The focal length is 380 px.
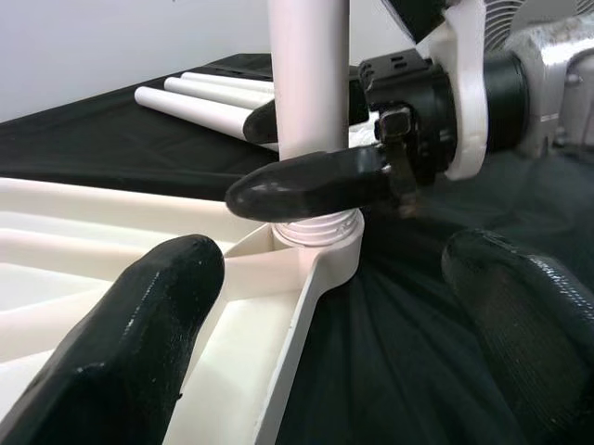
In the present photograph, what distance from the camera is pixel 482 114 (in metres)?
0.149

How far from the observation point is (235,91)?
0.406 m

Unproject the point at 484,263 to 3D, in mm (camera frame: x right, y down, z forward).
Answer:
(40, 9, 82)

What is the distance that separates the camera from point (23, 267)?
8.49 inches

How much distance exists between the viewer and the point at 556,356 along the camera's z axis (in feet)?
0.205

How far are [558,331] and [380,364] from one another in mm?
136

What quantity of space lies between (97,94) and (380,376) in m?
0.592

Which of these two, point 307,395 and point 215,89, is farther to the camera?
point 215,89

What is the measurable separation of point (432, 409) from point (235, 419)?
87 millimetres

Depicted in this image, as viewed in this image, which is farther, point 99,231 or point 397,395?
point 99,231

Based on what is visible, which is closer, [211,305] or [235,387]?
[211,305]

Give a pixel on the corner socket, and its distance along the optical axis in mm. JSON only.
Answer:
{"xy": [320, 243], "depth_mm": 198}

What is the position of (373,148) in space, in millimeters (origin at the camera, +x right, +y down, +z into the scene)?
(30, -31, 159)

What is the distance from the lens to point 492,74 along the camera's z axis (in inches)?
6.05

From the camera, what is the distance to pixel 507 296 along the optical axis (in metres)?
0.075

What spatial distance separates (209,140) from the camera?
15.34 inches

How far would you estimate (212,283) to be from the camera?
94mm

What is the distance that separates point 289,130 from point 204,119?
0.226 metres
